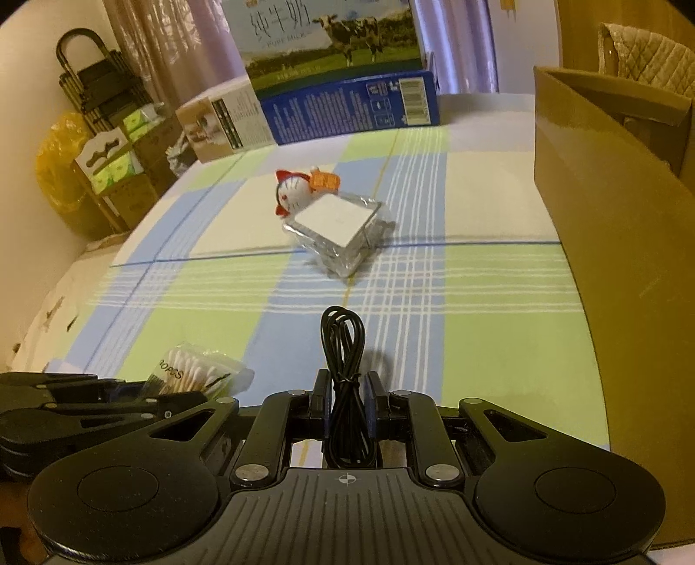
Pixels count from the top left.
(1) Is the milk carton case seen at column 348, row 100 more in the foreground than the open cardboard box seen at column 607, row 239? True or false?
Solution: False
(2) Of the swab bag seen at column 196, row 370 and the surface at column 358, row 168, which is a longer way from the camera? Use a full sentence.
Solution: Given the swab bag seen at column 196, row 370 and the surface at column 358, row 168, the farther one from the lens is the surface at column 358, row 168.
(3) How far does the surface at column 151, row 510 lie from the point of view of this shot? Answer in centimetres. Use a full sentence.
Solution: The surface at column 151, row 510 sits 4.0 centimetres from the camera.
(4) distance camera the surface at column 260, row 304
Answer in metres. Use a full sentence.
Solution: The surface at column 260, row 304 sits 0.277 metres from the camera.
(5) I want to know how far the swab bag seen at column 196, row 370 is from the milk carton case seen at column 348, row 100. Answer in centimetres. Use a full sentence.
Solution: A straight line from the swab bag seen at column 196, row 370 to the milk carton case seen at column 348, row 100 would be 43.3 centimetres long.
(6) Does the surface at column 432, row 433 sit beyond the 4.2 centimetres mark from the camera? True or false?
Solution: True
